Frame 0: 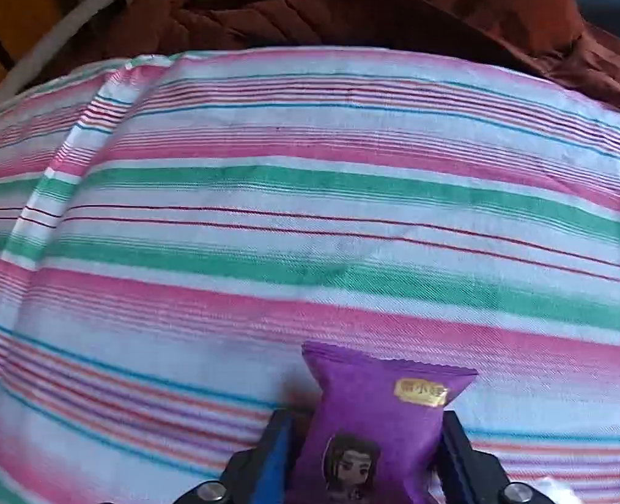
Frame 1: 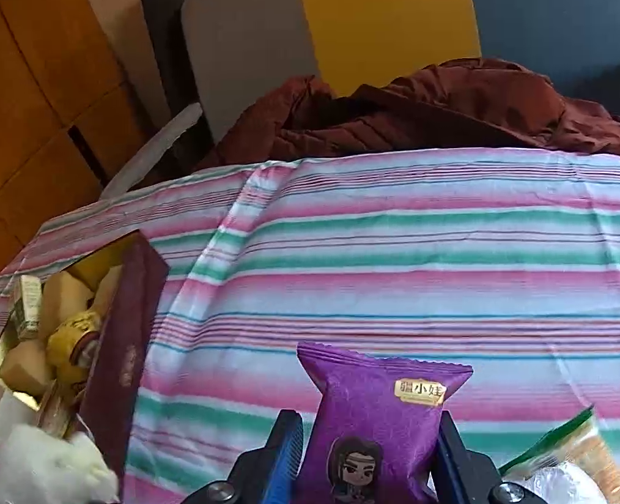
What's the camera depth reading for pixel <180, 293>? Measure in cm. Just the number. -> 33.0
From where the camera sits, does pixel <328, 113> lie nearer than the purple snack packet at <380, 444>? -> no
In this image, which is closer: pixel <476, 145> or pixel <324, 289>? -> pixel <324, 289>
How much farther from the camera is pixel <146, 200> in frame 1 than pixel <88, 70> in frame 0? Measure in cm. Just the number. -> 23.9
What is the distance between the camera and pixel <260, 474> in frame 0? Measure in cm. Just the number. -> 7.8
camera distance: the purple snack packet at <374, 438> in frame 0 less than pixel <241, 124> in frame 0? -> yes
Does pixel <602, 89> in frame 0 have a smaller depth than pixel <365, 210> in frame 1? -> yes
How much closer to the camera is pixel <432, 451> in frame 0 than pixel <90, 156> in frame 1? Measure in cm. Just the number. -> 108.7
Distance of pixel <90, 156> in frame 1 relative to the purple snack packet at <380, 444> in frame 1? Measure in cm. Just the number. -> 142.5
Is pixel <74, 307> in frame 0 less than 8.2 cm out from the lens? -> no
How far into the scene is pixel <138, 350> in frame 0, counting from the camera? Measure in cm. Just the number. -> 14.1
